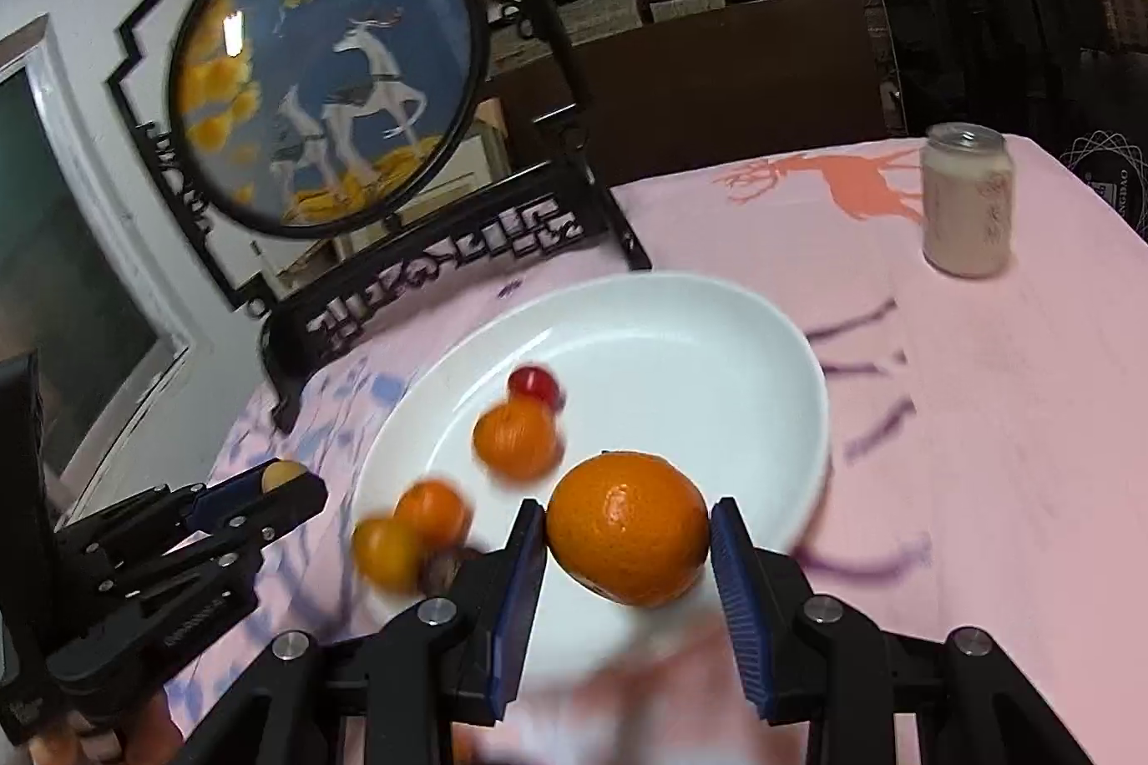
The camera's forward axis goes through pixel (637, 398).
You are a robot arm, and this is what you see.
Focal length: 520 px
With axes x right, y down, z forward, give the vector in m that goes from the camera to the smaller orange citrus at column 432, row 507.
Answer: [-0.099, 0.061, 0.236]
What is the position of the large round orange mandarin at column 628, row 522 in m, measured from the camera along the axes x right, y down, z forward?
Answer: [-0.001, 0.030, 0.108]
